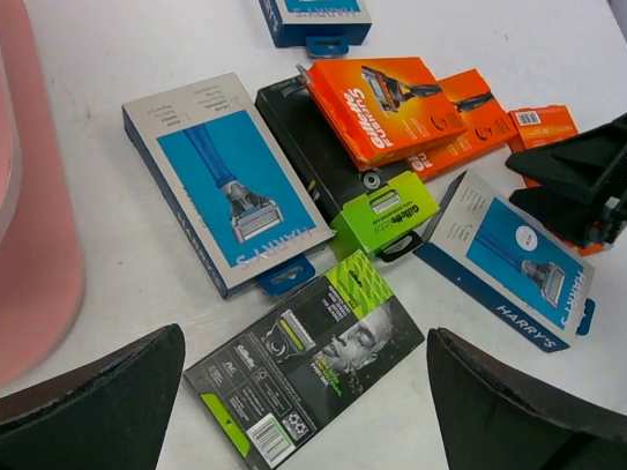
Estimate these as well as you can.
1. So how far away from us is the orange cardboard razor box near [387, 109] in this picture in millimeters? Reply in plain English.
It's roughly 418 mm from the lens.
2. Which sits in front relative to the camera, the black-lime pack near [286, 375] or the orange pack near [490, 127]? Reply in plain English.
Should be the black-lime pack.
3. How far from the orange pack near [490, 127] is the orange cardboard razor box near [387, 109] in millimeters? Reply in plain English.
Around 186 mm.
4. How broad is the black-lime pack near [286, 375] in millimeters? Reply in plain English.
I'd put it at 95 mm.
5. Okay, and how long is the black-lime pack near [286, 375] in millimeters? Reply in plain English.
Roughly 176 mm at its longest.
